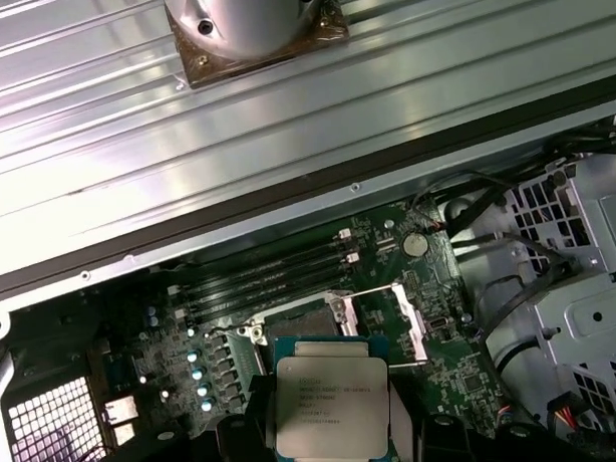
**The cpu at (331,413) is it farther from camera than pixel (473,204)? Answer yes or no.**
no

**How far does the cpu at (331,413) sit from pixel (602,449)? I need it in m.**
about 0.205 m

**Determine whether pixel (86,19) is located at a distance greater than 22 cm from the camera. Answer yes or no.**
yes

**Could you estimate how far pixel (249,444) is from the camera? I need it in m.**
about 0.094 m

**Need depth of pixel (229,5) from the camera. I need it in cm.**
about 31.5 cm

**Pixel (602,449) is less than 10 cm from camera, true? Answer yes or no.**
no

